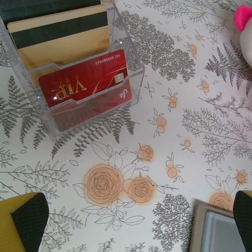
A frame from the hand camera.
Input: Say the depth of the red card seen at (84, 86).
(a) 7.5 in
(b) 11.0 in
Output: (a)
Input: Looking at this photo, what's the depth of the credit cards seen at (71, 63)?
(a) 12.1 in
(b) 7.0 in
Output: (b)
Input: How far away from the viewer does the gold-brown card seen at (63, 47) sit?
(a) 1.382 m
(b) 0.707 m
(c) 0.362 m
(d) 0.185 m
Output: (d)
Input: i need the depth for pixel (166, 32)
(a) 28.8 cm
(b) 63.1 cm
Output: (a)
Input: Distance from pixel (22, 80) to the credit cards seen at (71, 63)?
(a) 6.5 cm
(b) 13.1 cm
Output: (a)
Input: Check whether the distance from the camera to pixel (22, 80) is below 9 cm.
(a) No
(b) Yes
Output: (a)
